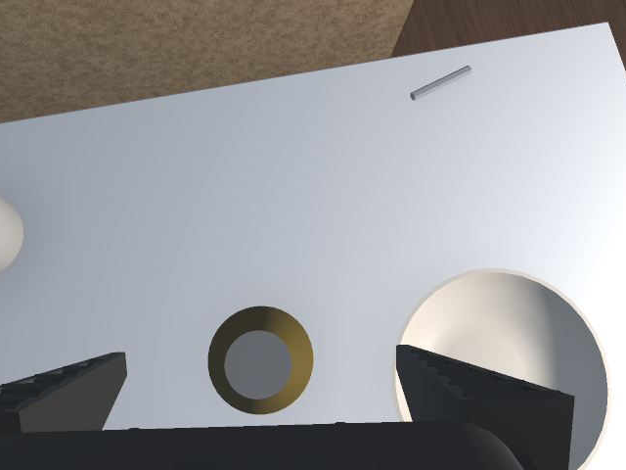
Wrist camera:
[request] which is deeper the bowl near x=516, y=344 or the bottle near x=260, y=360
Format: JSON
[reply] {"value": "bowl"}
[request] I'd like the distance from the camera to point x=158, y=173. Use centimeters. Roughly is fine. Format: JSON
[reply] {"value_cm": 37}
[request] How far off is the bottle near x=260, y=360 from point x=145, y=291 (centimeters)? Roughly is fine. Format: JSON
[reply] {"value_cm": 17}
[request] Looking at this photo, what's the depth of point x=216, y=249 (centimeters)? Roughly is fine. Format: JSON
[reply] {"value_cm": 36}
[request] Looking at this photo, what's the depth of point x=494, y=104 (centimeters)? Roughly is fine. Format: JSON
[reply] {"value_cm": 40}
